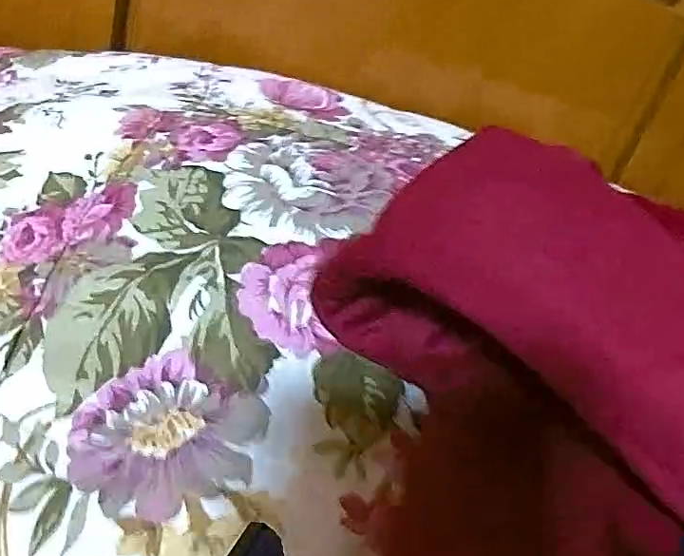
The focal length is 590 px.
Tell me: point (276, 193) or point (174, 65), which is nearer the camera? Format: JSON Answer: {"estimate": "point (276, 193)"}
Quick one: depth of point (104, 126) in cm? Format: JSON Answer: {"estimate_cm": 26.6}
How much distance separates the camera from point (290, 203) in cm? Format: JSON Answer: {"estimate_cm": 24.0}
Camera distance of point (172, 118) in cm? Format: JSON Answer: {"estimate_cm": 28.1}
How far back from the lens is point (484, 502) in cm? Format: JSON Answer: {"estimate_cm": 15.0}
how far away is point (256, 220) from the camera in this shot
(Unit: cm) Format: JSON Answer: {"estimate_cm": 23.0}
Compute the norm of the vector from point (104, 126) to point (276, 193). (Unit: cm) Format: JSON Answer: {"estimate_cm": 10.3}
